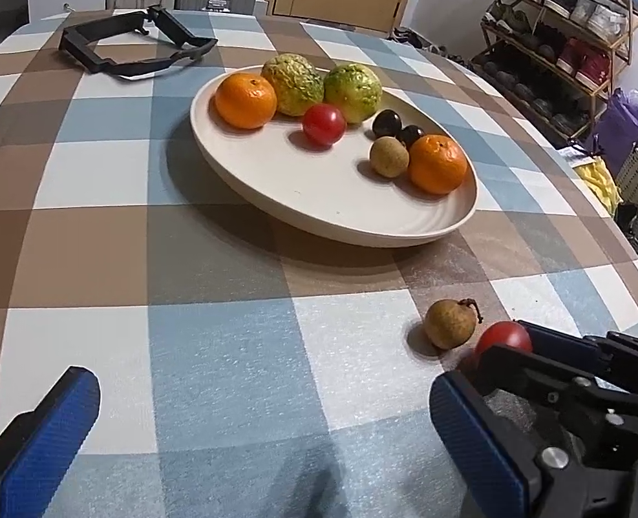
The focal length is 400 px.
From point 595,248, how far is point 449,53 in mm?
2189

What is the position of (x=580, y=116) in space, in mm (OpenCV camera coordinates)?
(1095, -564, 1293)

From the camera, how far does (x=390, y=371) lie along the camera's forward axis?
0.17m

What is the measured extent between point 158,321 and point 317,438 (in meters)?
0.08

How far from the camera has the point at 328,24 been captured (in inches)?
84.34

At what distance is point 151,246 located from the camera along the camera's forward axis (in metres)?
0.18

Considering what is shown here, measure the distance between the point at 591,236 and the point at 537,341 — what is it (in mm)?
227

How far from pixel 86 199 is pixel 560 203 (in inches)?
15.93

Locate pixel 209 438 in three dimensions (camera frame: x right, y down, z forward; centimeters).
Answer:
(-3.8, 6.6, 13.1)

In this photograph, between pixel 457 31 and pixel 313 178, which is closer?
pixel 313 178

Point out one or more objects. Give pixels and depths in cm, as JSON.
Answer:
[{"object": "held tomato", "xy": [503, 340], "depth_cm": 16.8}, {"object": "shoe rack", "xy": [566, 19], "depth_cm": 111.6}]

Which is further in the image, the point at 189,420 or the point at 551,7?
the point at 551,7

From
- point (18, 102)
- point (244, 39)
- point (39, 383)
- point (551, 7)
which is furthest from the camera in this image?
point (551, 7)

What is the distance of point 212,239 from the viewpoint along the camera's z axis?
19.3cm

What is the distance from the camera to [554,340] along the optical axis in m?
0.17

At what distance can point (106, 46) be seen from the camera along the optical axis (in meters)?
0.32

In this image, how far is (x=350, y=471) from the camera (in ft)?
0.45

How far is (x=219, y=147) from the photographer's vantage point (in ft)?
0.77
